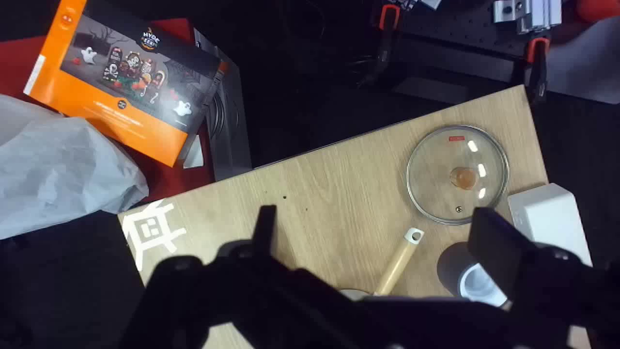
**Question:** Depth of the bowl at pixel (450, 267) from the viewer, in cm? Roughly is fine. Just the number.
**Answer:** 60

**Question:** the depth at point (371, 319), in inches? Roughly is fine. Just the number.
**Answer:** 3

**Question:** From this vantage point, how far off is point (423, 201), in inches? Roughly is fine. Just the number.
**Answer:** 25

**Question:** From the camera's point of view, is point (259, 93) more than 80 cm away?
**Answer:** Yes.

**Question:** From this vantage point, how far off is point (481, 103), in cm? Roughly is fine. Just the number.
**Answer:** 61

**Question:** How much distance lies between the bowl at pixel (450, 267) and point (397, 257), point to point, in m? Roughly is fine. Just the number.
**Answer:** 0.11

